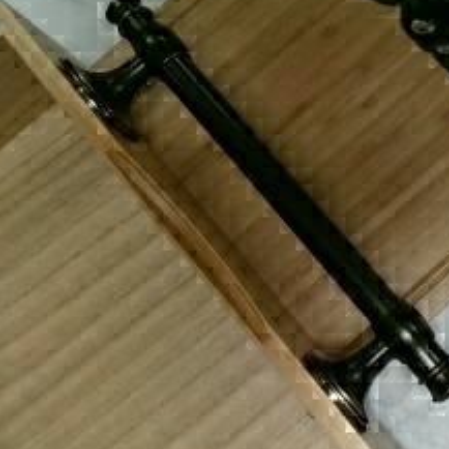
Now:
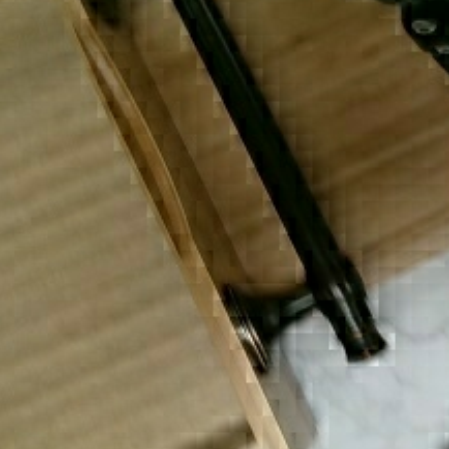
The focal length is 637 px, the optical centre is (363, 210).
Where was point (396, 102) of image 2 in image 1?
[406, 145]
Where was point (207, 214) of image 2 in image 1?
[265, 292]
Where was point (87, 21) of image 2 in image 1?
[119, 148]
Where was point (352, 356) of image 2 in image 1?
[440, 396]
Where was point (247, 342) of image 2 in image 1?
[341, 405]
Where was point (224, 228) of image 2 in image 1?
[280, 301]
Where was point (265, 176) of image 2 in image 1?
[313, 246]
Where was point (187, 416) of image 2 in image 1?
out of view
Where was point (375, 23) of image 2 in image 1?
[368, 78]
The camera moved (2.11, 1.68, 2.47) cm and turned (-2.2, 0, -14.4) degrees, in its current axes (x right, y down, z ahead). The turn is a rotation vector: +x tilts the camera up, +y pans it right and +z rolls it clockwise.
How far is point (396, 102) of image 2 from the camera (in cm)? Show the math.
Same point in image 1: (406, 145)
Lens distortion: small
Corrected for the turn = (406, 145) rotated by (2.2, 0, 14.4) degrees = (424, 133)
Disparity in y = 133 − 102 = 31 px
Pixels from centre = 133 − 210 = -77 px
Depth = (focal length × move down − pixels from centre × move ahead) / disparity = (637 × 1.68 − (-77) × 2.47) / 31 = (1070.16 − (-190.19)) / 31 = 1260.35 / 31 = 40.7 cm
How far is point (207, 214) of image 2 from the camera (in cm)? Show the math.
Same point in image 1: (265, 292)
Lens distortion: small
Corrected for the turn = (265, 292) rotated by (2.2, 0, 14.4) degrees = (251, 241)
Disparity in x = 251 − 207 = 44 px
Pixels from centre = 251 − 363 = -112 px
Depth = (focal length × move right − pixels from centre × move ahead) / disparity = (637 × 2.11 − (-112) × 2.47) / 44 = (1344.07 − (-276.64)) / 44 = 1620.71 / 44 = 36.8 cm
